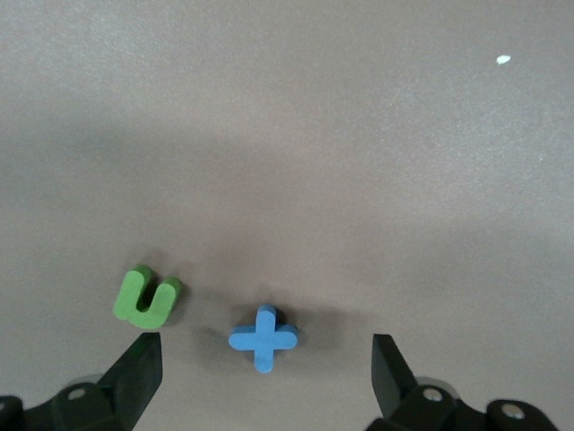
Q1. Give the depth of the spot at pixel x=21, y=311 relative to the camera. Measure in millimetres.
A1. About 167 millimetres

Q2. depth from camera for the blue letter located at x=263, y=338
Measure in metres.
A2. About 0.159 metres

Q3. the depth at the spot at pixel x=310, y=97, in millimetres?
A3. About 148 millimetres

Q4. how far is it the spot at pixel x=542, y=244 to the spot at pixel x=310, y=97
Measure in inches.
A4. About 4.7 inches

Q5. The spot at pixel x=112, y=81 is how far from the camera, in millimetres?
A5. About 148 millimetres

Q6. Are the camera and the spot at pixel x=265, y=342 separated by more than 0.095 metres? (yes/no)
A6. Yes

